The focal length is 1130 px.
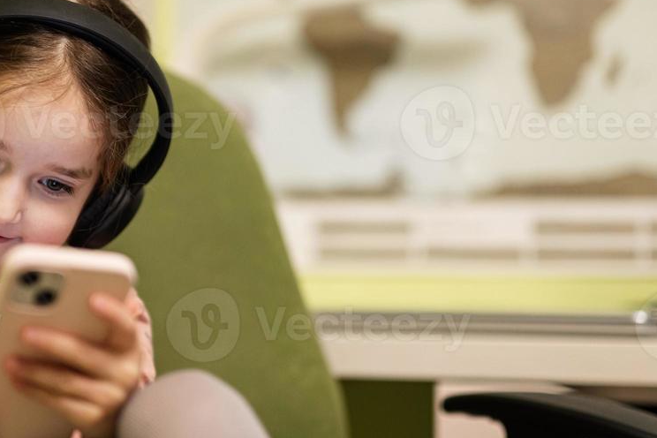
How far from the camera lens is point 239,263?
1.08 meters

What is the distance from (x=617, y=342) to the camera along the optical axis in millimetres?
1160

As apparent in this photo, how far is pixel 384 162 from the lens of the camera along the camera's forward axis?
1679 millimetres

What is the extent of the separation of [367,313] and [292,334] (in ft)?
0.91

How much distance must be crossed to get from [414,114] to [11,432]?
115 cm

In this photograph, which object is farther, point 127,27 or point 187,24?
point 187,24

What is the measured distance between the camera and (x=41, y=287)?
533 mm

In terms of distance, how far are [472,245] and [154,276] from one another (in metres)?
0.73

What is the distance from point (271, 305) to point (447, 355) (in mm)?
205

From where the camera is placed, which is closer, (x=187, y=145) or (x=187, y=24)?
(x=187, y=145)

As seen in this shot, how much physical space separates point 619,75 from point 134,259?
882 millimetres

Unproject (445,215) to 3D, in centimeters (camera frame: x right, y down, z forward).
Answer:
(17, -1, 166)

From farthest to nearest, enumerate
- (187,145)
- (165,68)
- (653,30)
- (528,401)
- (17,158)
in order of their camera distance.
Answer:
(653,30), (165,68), (187,145), (528,401), (17,158)

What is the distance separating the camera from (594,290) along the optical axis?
1627 millimetres

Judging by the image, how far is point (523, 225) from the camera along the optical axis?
1642mm

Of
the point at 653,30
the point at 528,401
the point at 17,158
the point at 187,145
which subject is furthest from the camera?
the point at 653,30

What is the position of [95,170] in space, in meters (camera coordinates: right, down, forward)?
(-0.17, -0.03, 0.80)

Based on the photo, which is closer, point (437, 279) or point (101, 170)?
point (101, 170)

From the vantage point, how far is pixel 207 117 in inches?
42.5

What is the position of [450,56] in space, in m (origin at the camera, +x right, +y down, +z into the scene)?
(0.18, -0.24, 1.67)

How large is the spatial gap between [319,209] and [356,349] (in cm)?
51

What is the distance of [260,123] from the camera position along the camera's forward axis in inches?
67.4

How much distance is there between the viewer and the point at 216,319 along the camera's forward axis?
1055 mm
